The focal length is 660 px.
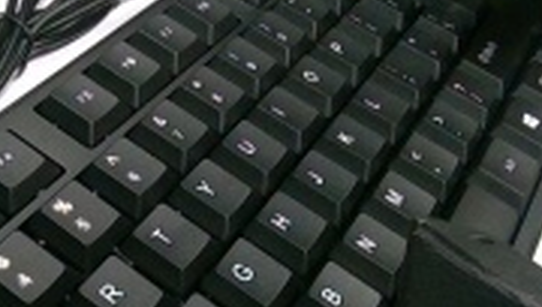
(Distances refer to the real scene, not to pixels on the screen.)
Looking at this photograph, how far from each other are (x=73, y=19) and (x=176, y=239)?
0.324ft

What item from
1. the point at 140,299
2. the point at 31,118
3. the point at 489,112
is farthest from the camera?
the point at 489,112

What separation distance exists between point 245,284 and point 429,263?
57 mm

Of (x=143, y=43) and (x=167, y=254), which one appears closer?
(x=167, y=254)

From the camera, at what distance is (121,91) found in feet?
0.569

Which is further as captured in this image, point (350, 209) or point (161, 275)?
point (350, 209)

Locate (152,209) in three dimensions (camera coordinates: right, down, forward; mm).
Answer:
(-28, 13, 154)

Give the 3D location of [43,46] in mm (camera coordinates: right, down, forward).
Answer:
(-71, -34, 199)

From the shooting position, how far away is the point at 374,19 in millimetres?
230

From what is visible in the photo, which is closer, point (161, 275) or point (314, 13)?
point (161, 275)

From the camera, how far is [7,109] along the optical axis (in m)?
0.157

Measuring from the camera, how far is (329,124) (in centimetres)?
19.5

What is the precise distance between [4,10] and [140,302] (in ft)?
0.424

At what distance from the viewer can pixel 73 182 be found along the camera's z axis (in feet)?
0.476

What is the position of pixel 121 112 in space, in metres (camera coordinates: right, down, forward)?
(-0.039, -0.011, 0.167)

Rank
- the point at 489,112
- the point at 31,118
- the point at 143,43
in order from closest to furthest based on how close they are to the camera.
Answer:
the point at 31,118
the point at 143,43
the point at 489,112

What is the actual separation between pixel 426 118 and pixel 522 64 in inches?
2.42

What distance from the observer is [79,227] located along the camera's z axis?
13.8 centimetres

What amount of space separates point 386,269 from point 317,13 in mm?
95

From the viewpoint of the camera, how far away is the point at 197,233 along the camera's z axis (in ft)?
0.485

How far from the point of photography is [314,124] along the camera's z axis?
18.8cm

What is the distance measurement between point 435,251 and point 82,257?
75 millimetres

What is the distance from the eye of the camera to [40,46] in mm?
198
